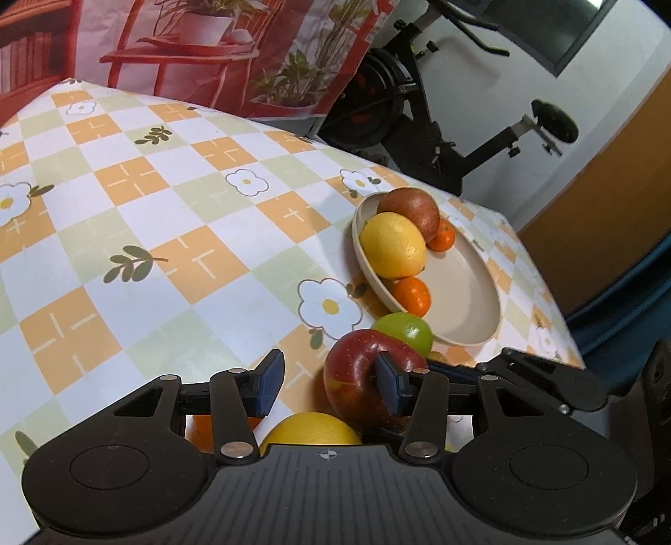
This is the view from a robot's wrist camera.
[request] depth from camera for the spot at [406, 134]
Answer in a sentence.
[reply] The depth is 1176 mm.
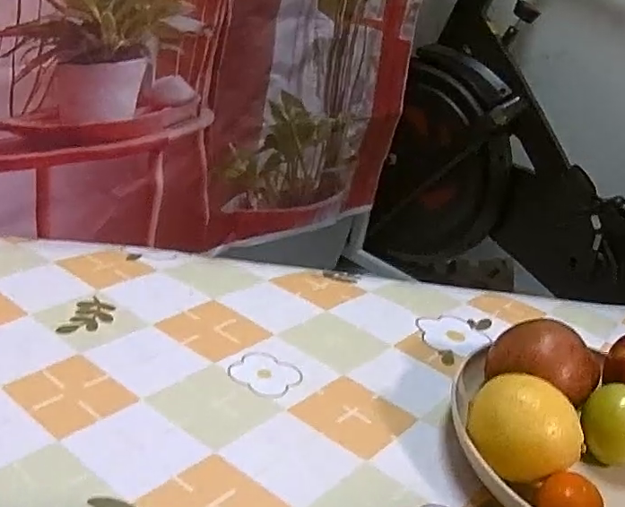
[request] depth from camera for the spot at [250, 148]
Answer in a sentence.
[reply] The depth is 1120 mm.
